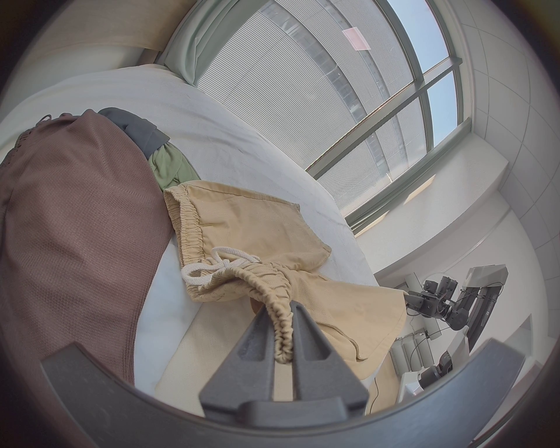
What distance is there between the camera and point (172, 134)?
288 mm

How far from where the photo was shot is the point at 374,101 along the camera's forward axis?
103.1 cm

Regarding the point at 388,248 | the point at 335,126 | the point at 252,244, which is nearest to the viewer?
the point at 252,244

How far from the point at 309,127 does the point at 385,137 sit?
84.9 centimetres

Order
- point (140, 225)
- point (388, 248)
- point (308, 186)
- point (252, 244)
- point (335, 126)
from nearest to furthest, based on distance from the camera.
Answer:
1. point (140, 225)
2. point (252, 244)
3. point (308, 186)
4. point (335, 126)
5. point (388, 248)

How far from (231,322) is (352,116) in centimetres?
168.6

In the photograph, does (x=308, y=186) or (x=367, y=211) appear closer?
(x=308, y=186)

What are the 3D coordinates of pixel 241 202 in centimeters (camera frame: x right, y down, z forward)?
(-8.6, -4.9, 33.1)

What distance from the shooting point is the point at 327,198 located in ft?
4.364

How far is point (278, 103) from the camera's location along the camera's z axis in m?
0.960

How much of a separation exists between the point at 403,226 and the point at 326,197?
4.143ft

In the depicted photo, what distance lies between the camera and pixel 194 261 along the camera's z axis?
17.3 cm

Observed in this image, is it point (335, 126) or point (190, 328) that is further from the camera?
point (335, 126)

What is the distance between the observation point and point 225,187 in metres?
0.300

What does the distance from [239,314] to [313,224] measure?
49.7cm

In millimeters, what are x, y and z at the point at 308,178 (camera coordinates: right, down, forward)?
(250, -397, 1255)

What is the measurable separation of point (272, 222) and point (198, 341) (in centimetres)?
28.8

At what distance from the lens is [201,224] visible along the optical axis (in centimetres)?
19.7

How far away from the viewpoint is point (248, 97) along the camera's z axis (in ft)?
2.887

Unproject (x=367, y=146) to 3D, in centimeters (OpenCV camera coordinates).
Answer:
(91.4, -80.6, 131.9)

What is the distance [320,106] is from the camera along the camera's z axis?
1034 millimetres

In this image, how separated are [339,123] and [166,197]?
1.525 metres
